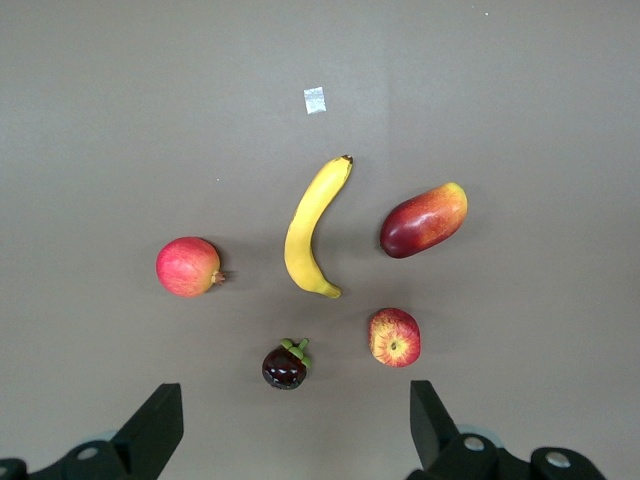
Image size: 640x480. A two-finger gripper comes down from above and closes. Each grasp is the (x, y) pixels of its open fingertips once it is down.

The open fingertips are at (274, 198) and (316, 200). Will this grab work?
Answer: No

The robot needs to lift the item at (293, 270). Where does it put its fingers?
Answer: [[282, 224], [324, 227]]

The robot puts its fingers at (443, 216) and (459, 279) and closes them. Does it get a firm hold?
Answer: No

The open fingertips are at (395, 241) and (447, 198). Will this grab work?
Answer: No

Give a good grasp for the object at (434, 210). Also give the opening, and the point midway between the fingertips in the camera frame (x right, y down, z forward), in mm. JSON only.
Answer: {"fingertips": [[407, 190], [434, 249]], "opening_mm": 83, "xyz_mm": [124, -30, 488]}

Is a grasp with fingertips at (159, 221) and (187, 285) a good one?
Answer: No

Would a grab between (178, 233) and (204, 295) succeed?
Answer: Yes

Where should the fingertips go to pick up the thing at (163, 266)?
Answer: [[167, 238], [212, 292]]

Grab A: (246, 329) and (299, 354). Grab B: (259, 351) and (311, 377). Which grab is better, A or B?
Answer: B

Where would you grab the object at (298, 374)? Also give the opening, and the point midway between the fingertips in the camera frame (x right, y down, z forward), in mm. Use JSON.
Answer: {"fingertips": [[257, 355], [316, 369]], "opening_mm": 84, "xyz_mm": [-51, 166, 544]}

